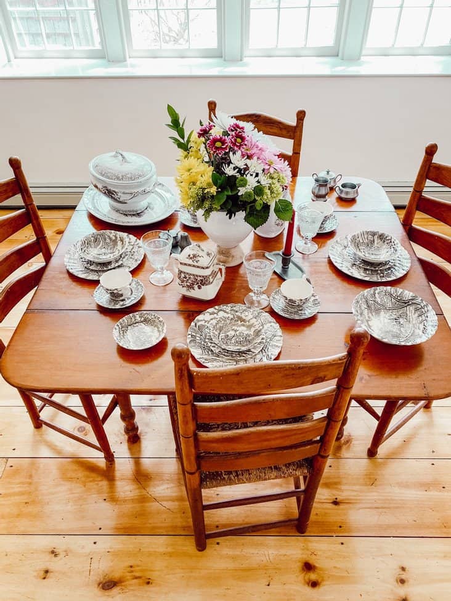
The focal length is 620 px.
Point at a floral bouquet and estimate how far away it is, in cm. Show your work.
Location: (230, 170)
Edge pixels: (167, 124), (291, 210)
Apparent size = √((291 − 167)² + (210 − 124)²) = 151 px
Actual size ≈ 42.6 cm
Depth = focal length × actual size / apparent size = 620 × 42.6 / 151 = 174.9 cm
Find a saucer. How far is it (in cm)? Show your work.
Location: (294, 306)
Edge pixels: (269, 302), (318, 309)
Apparent size = √((318 − 269)² + (309 − 302)²) = 49 px
Actual size ≈ 14.3 cm
Depth = focal length × actual size / apparent size = 620 × 14.3 / 49 = 180.9 cm
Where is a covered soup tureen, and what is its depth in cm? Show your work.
Location: (124, 180)
Edge pixels: (95, 157), (148, 197)
Apparent size = √((148 − 95)² + (197 − 157)²) = 66 px
Actual size ≈ 21.8 cm
Depth = focal length × actual size / apparent size = 620 × 21.8 / 66 = 204.8 cm
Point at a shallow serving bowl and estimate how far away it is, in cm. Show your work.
Location: (395, 315)
Edge pixels: (353, 302), (436, 329)
Apparent size = √((436 − 353)² + (329 − 302)²) = 87 px
Actual size ≈ 24.4 cm
Depth = focal length × actual size / apparent size = 620 × 24.4 / 87 = 173.9 cm
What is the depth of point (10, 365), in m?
1.62
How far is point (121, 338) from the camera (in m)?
1.68
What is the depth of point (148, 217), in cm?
211.5
